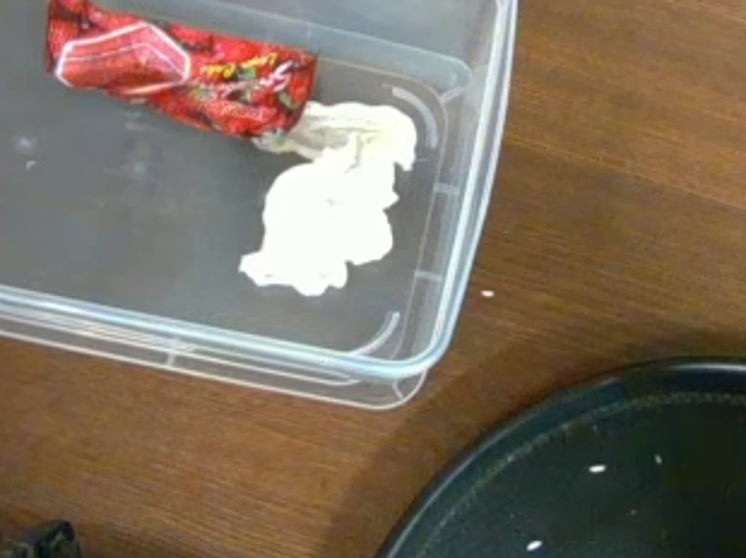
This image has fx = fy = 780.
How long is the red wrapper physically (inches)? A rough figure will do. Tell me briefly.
At its longest, the red wrapper measures roughly 5 inches.
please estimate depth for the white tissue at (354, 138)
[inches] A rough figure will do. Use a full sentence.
Relative to the camera, the white tissue at (354, 138) sits at a depth of 15 inches.
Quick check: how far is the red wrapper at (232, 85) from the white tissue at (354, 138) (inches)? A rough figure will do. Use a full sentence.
The Euclidean distance from the red wrapper at (232, 85) to the white tissue at (354, 138) measures 3 inches.
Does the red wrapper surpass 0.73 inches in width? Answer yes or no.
Yes.
